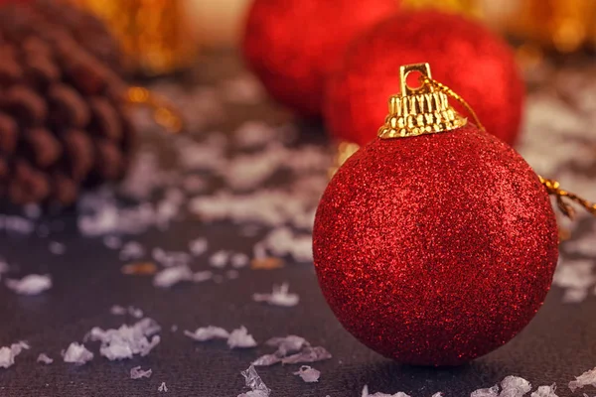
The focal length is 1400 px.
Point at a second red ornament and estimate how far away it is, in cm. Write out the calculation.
Pixel: (451, 66)
Opposite edges: (330, 80), (517, 68)
Size in the image = √((517 - 330)² + (80 - 68)²) = 187 px
True size ≈ 5.9 cm
Depth = focal length · true size / size in the image = 1400 · 5.9 / 187 = 44.2 cm
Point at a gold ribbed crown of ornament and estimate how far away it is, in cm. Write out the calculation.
Pixel: (420, 107)
Opposite edges: (378, 129), (453, 92)
Size in the image = √((453 - 378)² + (129 - 92)²) = 84 px
True size ≈ 2.0 cm
Depth = focal length · true size / size in the image = 1400 · 2.0 / 84 = 33.3 cm
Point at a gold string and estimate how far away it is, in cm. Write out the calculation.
Pixel: (453, 95)
Opposite edges: (422, 74), (485, 128)
Size in the image = √((485 - 422)² + (128 - 74)²) = 83 px
True size ≈ 2.0 cm
Depth = focal length · true size / size in the image = 1400 · 2.0 / 83 = 33.7 cm
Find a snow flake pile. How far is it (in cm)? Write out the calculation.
Pixel: (127, 339)
Opposite edges: (89, 339), (158, 335)
Size in the image = √((158 - 89)² + (339 - 335)²) = 69 px
True size ≈ 1.8 cm
Depth = focal length · true size / size in the image = 1400 · 1.8 / 69 = 36.5 cm
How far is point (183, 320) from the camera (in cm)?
37.9
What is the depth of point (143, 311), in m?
0.385
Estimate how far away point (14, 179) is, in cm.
44.5
